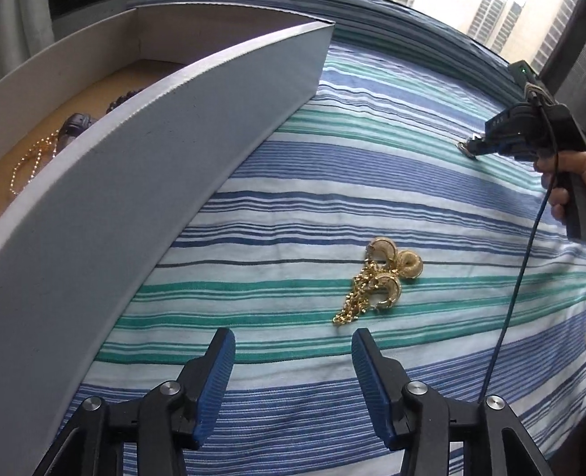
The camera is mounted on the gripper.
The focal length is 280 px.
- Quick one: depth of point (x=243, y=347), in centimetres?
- About 14.3 cm
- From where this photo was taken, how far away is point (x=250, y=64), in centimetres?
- About 14.9 cm
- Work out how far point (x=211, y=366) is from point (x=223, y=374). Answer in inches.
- About 0.6 in
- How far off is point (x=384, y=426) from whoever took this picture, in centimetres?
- About 6.4 cm
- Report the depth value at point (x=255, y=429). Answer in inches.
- About 4.7 in
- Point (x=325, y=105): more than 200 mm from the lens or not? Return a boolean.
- True
